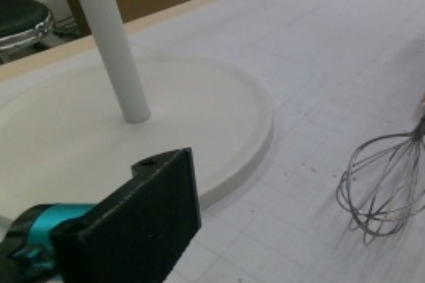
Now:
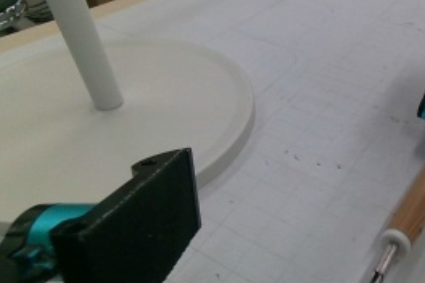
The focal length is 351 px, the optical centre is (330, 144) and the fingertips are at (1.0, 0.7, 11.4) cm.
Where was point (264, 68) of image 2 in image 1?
[282, 83]
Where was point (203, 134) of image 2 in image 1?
[225, 146]
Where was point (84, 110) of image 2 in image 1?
[115, 122]
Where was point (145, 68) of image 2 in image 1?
[170, 83]
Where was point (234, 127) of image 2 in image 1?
[254, 140]
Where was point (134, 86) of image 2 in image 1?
[160, 100]
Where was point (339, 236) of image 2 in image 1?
[356, 245]
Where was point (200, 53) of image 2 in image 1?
[221, 69]
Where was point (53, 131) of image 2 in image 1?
[87, 142]
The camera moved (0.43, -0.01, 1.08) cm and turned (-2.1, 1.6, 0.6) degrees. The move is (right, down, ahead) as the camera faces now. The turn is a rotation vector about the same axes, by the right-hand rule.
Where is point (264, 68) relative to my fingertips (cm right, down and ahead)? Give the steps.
In image 1: (282, 83)
Lens distortion: small
Corrected for the turn = (282, 83) rotated by (2.1, -1.6, -0.6) degrees = (271, 70)
Shift in x = 271 - 264 = 7 px, too small to triangulate
Depth by eye ≈ 33.3 cm
Right of the camera = (x - centre x) * depth / focal length = (264 - 330) * 33.3 / 351 = -6.3 cm
Down from the camera = (y - centre y) * depth / focal length = (68 - 144) * 33.3 / 351 = -7.2 cm
From the fingertips = (right, down, depth) - fingertips = (-6.3, -7.2, 33.3) - (1.0, 0.7, 11.4) = (-7.3, -7.9, 21.9) cm
Would the fingertips close on that exact spot? no
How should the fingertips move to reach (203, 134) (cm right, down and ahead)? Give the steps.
In image 1: (225, 146)
Lens distortion: small
Corrected for the turn = (225, 146) rotated by (2.1, -1.6, -0.6) degrees = (214, 134)
Shift in x = 214 - 203 = 11 px
Pixels from centre = 214 - 330 = -116 px
Depth = (focal length * move right - pixels from centre * move ahead) / shift = (351 * 0.43 - (-116) * 1.08) / 11 = (150.93 - (-125.28)) / 11 = 276.21 / 11 = 25.1 cm
Right of the camera = (x - centre x) * depth / focal length = (203 - 330) * 25.1 / 351 = -9.1 cm
Down from the camera = (y - centre y) * depth / focal length = (134 - 144) * 25.1 / 351 = -0.7 cm
From the fingertips = (right, down, depth) - fingertips = (-9.1, -0.7, 25.1) - (1.0, 0.7, 11.4) = (-10.1, -1.4, 13.7) cm
Would the fingertips close on that exact spot? no
